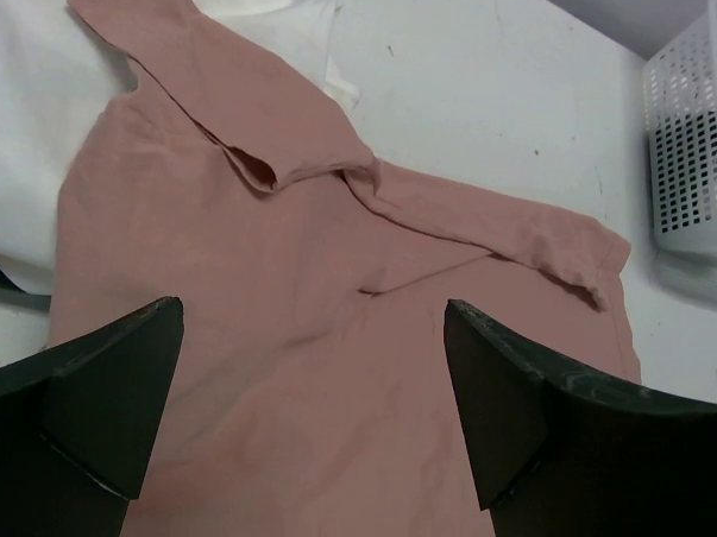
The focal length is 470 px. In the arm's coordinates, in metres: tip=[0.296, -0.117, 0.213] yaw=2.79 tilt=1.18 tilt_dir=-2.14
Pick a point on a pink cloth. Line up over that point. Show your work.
Pink cloth: pixel (224, 189)
Going straight down, the gripper lands at: (211, 334)
Offset right in the image ~ -0.002 m
Offset up in the image ~ 0.080 m
Image right, in the arm's axes = (cos(yaw), sin(yaw)) = (cos(2.79), sin(2.79)) = (-0.939, 0.344)
Image up, in the arm's axes = (-sin(yaw), cos(yaw)) = (-0.344, -0.939)
Move = offset right * image right + offset up * image up = -0.002 * (-0.939, 0.344) + 0.080 * (-0.344, -0.939) = (-0.026, -0.076) m
Target = tip + move = (0.296, -0.117) + (-0.026, -0.076) = (0.270, -0.193) m
Length of the move = sqrt((-0.026)**2 + (-0.076)**2) = 0.080 m
Lined up before moving (within 0.02 m)? 0.080 >= 0.02, so no
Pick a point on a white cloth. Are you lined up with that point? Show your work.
White cloth: pixel (36, 82)
Going straight down, the gripper lands at: (211, 334)
Offset right in the image ~ -0.100 m
Offset up in the image ~ 0.121 m
Image right, in the arm's axes = (cos(yaw), sin(yaw)) = (cos(2.79), sin(2.79)) = (-0.939, 0.344)
Image up, in the arm's axes = (-sin(yaw), cos(yaw)) = (-0.344, -0.939)
Move = offset right * image right + offset up * image up = -0.100 * (-0.939, 0.344) + 0.121 * (-0.344, -0.939) = (0.052, -0.148) m
Target = tip + move = (0.296, -0.117) + (0.052, -0.148) = (0.348, -0.265) m
Length of the move = sqrt(0.052**2 + (-0.148)**2) = 0.157 m
Lined up (within 0.02 m)? 0.157 >= 0.02, so no
